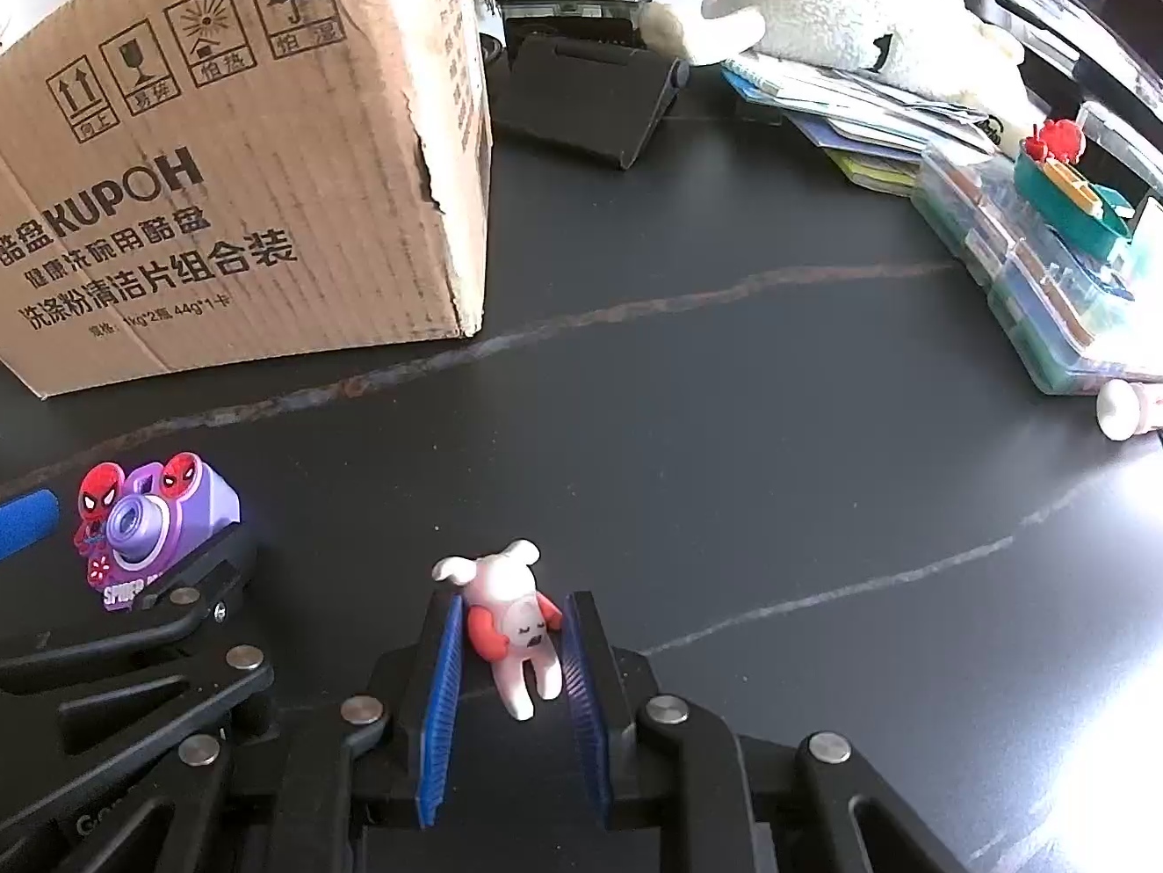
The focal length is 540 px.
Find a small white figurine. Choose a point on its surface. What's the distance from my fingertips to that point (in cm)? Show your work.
Where the fingertips would meet: at (513, 610), depth ≈ 12.9 cm
Small white figurine: at (511, 617), depth ≈ 11.5 cm
Forward = object depth - fingertip depth = 11.5 - 12.9 = -1.4 cm
Right of the fingertips ≈ -0.1 cm
Down from the fingertips ≈ -0.2 cm
Distance = sqrt(forward^2 + right^2 + down^2) = sqrt((-1.4)^2 + (-0.1)^2 + (-0.2)^2) = 1.4 cm
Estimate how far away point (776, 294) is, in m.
0.180
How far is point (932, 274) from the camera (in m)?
0.182
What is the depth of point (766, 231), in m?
0.200
